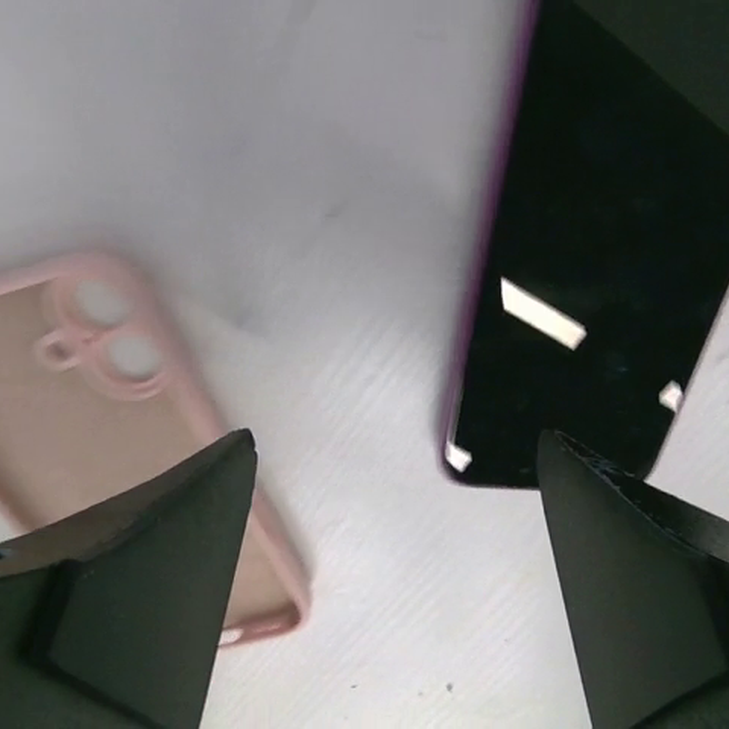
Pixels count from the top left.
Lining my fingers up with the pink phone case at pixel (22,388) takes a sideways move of 11.1 centimetres to the left.
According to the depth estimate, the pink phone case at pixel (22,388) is 17.5 centimetres from the camera.
